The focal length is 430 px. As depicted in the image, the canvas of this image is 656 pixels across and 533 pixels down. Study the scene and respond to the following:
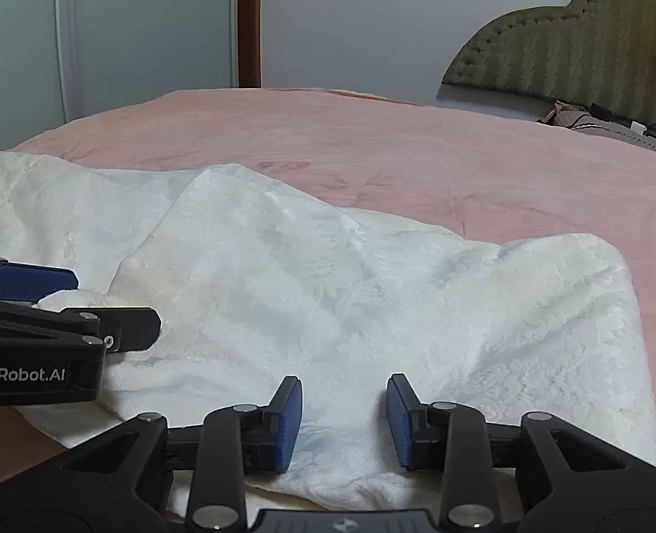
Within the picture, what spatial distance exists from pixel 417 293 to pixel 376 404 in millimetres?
66

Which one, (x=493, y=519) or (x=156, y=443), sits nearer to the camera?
(x=493, y=519)

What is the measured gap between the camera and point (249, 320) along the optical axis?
0.599 feet

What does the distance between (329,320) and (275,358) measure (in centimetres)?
3.0

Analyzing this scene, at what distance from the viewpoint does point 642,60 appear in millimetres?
1144

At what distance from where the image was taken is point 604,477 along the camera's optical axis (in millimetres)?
56

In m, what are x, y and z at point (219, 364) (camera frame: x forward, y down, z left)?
(0.153, 0.035, 0.040)

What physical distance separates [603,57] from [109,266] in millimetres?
1670

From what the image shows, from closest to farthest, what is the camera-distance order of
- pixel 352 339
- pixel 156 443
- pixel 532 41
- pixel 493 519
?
pixel 493 519 → pixel 156 443 → pixel 352 339 → pixel 532 41

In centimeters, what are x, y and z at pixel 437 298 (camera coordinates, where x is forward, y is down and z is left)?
(18.3, 1.3, -4.7)

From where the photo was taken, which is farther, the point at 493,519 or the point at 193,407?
the point at 193,407

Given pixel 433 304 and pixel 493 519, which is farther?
pixel 433 304

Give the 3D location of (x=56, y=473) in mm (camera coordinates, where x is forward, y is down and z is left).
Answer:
(58, 34, 47)

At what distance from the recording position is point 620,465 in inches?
2.33

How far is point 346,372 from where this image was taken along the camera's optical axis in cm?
15.3

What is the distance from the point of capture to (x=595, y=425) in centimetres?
10.6

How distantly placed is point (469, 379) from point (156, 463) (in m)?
0.106

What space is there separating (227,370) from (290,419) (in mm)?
47

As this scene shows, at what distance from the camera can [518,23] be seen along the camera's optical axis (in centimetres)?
129.9

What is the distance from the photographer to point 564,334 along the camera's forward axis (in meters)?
0.140

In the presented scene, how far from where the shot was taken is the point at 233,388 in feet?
0.469

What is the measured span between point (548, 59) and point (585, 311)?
1.562m

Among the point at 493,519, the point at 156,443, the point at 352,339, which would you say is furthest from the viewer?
the point at 352,339
